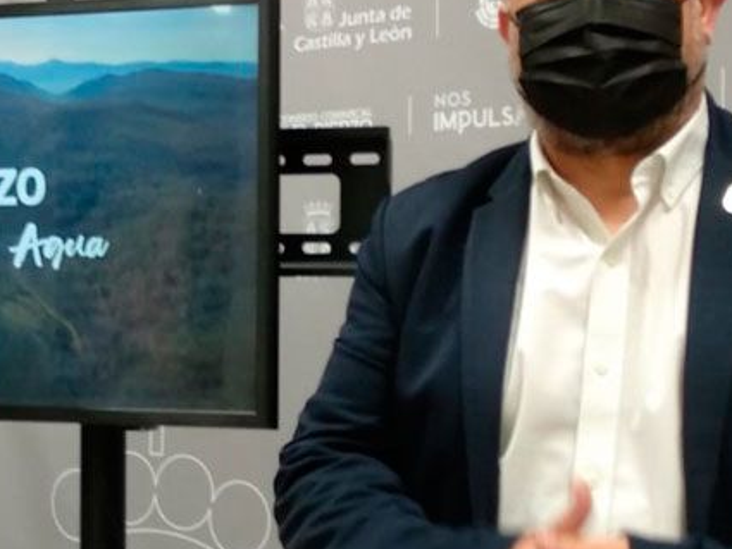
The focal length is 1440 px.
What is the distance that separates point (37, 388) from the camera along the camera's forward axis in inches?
63.5

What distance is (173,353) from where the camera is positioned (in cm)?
158

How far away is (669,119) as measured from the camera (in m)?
1.33

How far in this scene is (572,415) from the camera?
4.16 feet

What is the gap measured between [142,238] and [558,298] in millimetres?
520

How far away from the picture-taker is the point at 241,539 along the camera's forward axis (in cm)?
240

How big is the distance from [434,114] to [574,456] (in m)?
1.05

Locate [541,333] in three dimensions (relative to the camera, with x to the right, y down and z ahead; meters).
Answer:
(0.15, 0.05, 1.28)

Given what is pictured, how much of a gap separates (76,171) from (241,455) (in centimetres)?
90

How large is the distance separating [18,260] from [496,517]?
666 mm

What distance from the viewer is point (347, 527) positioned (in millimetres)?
1178

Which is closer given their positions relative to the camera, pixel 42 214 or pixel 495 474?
pixel 495 474

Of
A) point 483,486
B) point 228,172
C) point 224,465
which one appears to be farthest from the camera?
point 224,465

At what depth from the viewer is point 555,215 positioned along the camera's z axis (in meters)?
1.34

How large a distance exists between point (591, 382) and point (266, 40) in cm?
56

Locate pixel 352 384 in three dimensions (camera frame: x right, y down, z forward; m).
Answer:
(-0.01, 0.10, 1.32)

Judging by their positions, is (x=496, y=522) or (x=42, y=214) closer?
(x=496, y=522)

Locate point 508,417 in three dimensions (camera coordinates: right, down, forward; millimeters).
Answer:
(126, 127, 1288)

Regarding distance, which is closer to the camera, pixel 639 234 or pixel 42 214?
pixel 639 234

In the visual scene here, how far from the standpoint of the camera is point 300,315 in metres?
2.34

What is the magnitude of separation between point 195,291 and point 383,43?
82 cm

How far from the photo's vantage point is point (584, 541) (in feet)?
3.31

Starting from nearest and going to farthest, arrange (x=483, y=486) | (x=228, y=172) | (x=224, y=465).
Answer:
(x=483, y=486) → (x=228, y=172) → (x=224, y=465)
